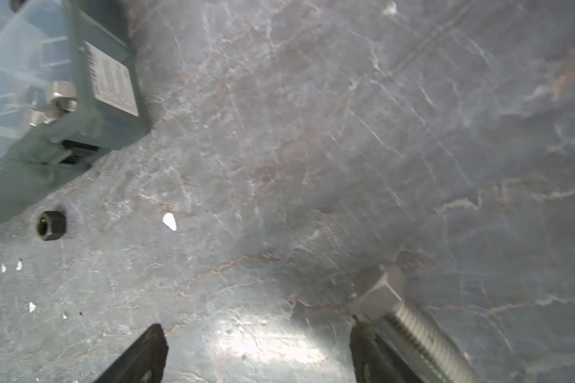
Starting at the silver nut at pixel column 60, row 91 in the picture, would you move down or up to reach the black nut at pixel column 50, row 227? down
Okay, so there's the black nut at pixel column 50, row 227. Is the silver screw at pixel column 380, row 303 farther from the camera than that, or closer? closer
Does sliding the silver screw across to the silver nut at pixel column 60, row 91 bring it closer to the camera or take it farther from the camera? farther
Is the black nut at pixel column 50, row 227 less broad than 5cm? Write 1 for yes and 0 for no. 1
With the silver screw as reference, answer right or left: where is the black nut at pixel column 50, row 227 in the image? left
